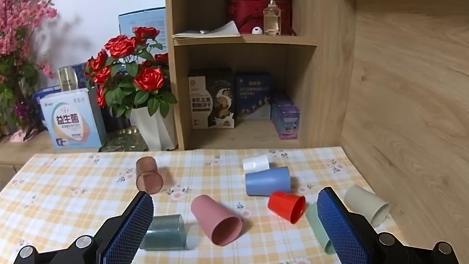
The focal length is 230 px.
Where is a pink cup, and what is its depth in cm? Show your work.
Location: (207, 211)
Edge pixels: (204, 233), (224, 206)
Apparent size = sqrt((224 - 204)**2 + (233 - 206)**2) = 34 px
True size ~ 6.3 cm
Distance = focal length * true size / apparent size = 230 * 6.3 / 34 = 42.6 cm
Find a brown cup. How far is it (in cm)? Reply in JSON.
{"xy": [149, 181], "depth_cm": 53.4}
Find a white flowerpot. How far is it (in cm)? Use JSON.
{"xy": [157, 131], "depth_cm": 72.0}
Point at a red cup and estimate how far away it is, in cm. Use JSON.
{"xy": [289, 206], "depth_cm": 44.6}
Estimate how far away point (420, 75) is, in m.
0.349
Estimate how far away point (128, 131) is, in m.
0.934
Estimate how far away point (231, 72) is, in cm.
90.3
